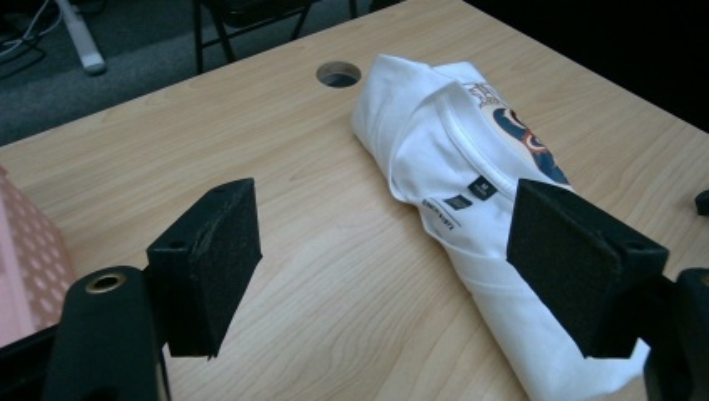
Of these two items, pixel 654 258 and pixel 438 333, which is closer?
pixel 654 258

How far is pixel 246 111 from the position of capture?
359mm

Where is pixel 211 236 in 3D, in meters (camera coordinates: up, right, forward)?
(-0.008, -0.029, 0.075)

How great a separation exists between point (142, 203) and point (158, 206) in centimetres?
1.4

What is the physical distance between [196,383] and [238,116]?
0.238m

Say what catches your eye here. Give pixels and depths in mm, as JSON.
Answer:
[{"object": "shirt", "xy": [467, 201], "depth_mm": 253}, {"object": "small dark tag", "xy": [482, 186], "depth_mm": 255}]

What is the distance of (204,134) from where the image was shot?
338mm

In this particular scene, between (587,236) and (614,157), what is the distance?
0.340 m

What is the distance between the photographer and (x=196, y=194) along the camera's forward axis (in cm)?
29.8

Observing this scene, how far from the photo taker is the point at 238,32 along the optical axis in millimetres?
1186

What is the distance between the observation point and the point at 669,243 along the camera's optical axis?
290mm

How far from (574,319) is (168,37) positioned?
5.875ft

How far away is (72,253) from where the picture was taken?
0.262 m

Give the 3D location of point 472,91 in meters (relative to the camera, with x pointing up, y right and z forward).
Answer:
(0.088, 0.096, 0.290)

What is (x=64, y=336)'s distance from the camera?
0.054m

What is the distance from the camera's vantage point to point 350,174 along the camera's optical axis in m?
0.316

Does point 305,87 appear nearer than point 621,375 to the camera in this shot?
No

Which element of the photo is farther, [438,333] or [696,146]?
[696,146]
